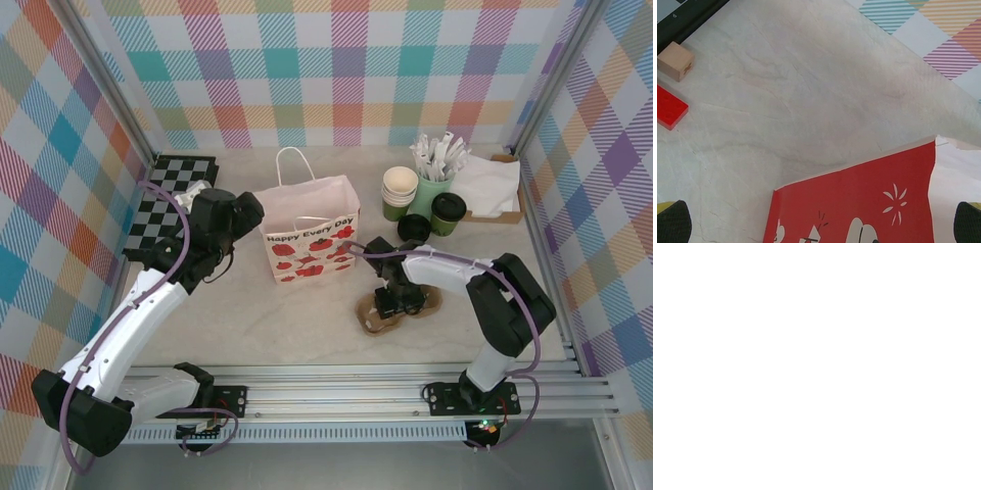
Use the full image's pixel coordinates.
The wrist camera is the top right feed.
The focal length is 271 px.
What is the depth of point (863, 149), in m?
0.43
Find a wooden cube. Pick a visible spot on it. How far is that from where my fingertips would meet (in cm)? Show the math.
Where the fingertips would meet: at (822, 217), depth ≈ 9.3 cm
Wooden cube: at (676, 61), depth ≈ 31.6 cm
Forward = object depth - fingertip depth = 31.6 - 9.3 = 22.3 cm
Right of the fingertips ≈ -17.0 cm
Down from the fingertips ≈ -9.8 cm
Total distance = sqrt(forward^2 + right^2 + down^2) = sqrt(22.3^2 + (-17.0)^2 + (-9.8)^2) = 29.7 cm
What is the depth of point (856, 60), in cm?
49.4
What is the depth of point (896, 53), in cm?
55.5
